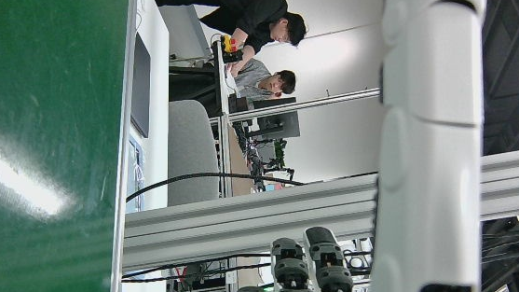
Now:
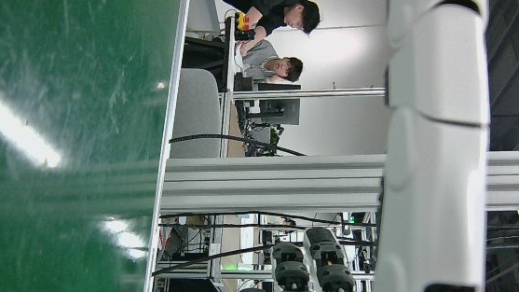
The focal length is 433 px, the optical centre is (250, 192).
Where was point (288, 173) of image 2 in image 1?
[268, 210]
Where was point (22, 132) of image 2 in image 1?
out of view
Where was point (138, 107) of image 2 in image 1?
[75, 179]
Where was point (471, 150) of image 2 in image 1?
on the gripper
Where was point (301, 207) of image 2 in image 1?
hidden
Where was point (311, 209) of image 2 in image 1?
hidden
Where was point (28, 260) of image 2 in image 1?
out of view
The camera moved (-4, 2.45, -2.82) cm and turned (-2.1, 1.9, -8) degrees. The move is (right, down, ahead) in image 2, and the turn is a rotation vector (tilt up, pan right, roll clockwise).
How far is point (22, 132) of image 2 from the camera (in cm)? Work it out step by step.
Match in image 1: out of view, so can't triangulate
Depth by eye ≈ 16.7 cm
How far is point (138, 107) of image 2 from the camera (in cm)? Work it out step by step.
Match in image 1: (75, 179)
Lens distortion: small
Without the rotation = (75, 179) rotated by (2.1, -1.9, 8) degrees = (62, 137)
Parallax in x = 62 − 138 = -76 px
Pixels from centre = 62 − 250 = -188 px
Depth = (focal length × move right − pixels from centre × move ahead) / parallax = (433 × (-4) − (-188) × (-2.82)) / (-76) = (-1732 − 530.16) / (-76) = -2262.16 / (-76) = 29.8 cm
